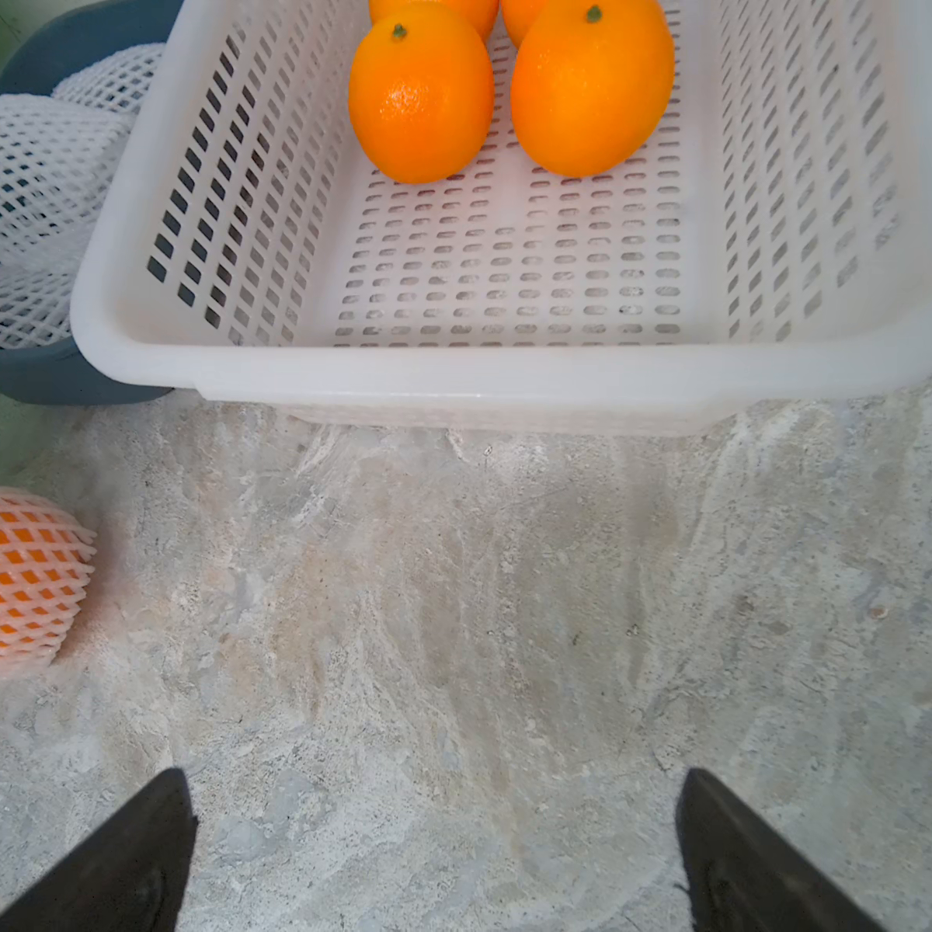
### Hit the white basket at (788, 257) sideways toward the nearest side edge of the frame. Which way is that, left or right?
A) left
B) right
B

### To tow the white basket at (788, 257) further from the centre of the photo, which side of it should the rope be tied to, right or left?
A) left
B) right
B

